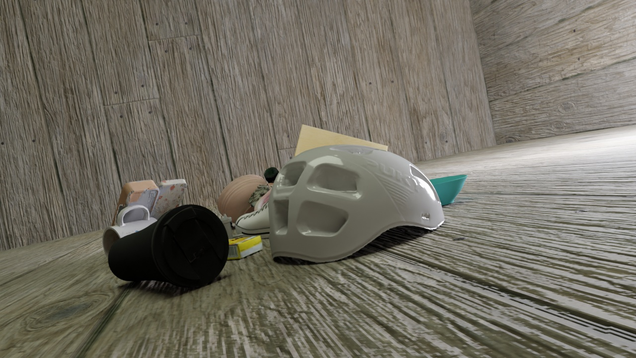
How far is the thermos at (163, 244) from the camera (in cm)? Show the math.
Edges: (108, 251), (228, 251)
Actual size parallel to the image plane ≈ 17.2 cm
Apparent size = 228 − 108 = 120 px
Focal length ≈ 460 px
Distance = focal length × actual size ÷ apparent size = 460 × 17.2 ÷ 120 = 65.9 cm
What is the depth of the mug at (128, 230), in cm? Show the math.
Edges: (102, 241), (148, 209)
Actual size parallel to the image plane ≈ 12.0 cm
Apparent size = √((148 − 102)² + (241 − 209)²) = 56 px
Distance = focal length × actual size ÷ apparent size = 460 × 12.0 ÷ 56 = 98.6 cm
